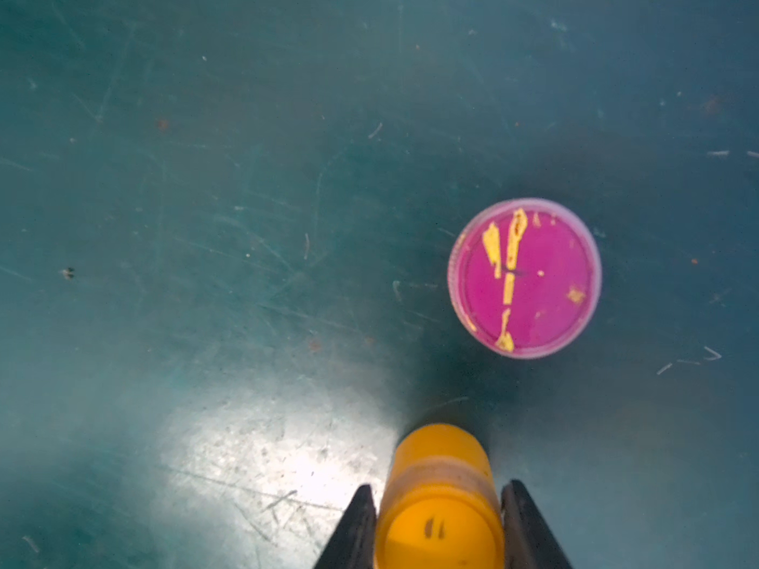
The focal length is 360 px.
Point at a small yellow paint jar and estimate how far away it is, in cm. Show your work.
Pixel: (440, 530)
Endpoints: (377, 523), (501, 523)
Size in pixels = 501 − 377 = 124 px
Real size ≈ 2.8 cm
Distance = focal length × real size / size in pixels = 360 × 2.8 / 124 = 8.1 cm
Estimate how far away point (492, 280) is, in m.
0.082
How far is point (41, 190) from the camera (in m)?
0.114
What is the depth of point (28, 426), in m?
0.121
